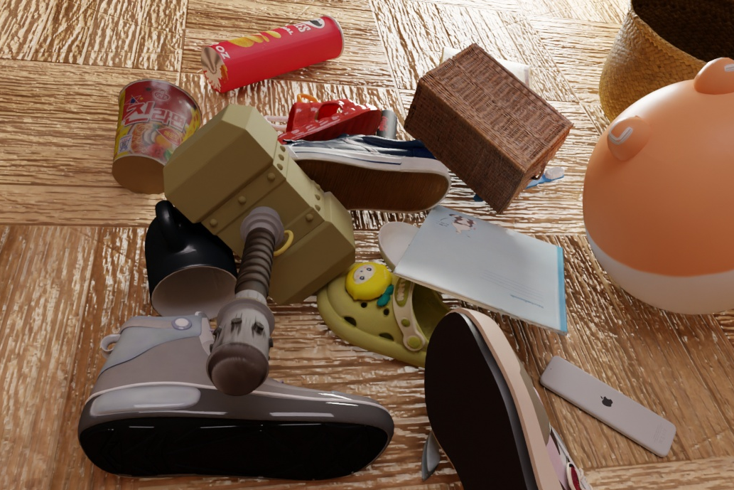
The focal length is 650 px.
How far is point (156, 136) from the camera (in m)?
0.734
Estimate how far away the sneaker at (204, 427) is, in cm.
58.8
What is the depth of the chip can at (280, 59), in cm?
99.7
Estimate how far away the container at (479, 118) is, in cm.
87.0
